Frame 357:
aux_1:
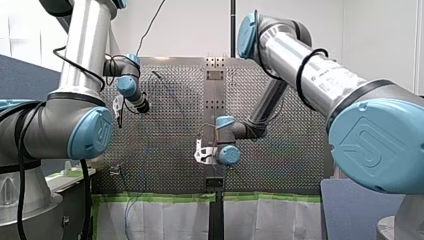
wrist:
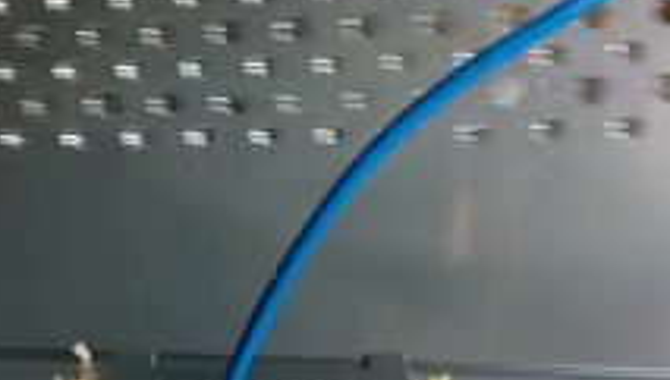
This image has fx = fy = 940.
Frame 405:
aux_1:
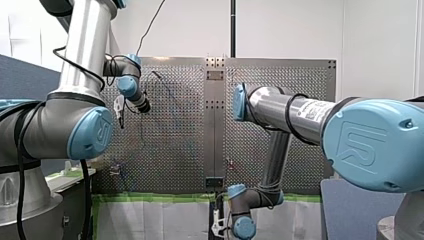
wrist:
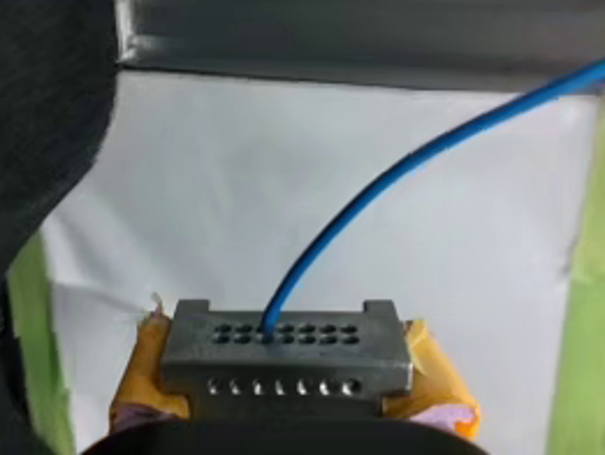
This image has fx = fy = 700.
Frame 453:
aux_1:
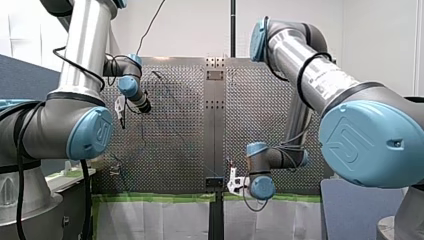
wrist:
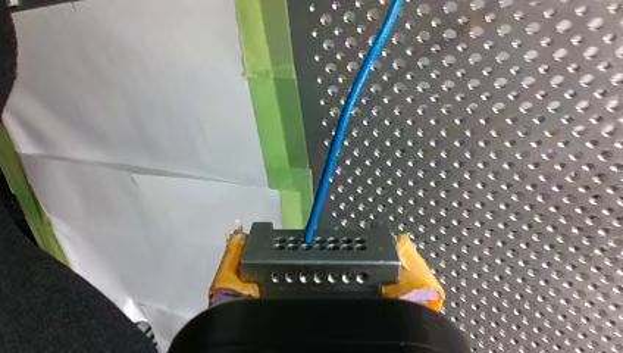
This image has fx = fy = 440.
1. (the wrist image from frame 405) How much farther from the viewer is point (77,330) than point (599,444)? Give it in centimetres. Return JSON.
{"value_cm": 17.0}
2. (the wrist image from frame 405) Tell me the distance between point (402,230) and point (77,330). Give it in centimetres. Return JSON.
{"value_cm": 29.2}
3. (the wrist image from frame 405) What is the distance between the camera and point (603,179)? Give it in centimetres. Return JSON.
{"value_cm": 33.3}
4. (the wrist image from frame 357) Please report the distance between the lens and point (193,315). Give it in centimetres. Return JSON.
{"value_cm": 29.0}
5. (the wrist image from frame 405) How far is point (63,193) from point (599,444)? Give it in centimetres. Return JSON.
{"value_cm": 37.2}
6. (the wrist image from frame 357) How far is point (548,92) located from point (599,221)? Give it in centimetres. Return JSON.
{"value_cm": 3.9}
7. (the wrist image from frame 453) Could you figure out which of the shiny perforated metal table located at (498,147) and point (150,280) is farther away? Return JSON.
{"value": "point (150,280)"}
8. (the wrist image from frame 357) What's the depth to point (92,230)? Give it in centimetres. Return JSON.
{"value_cm": 29.1}
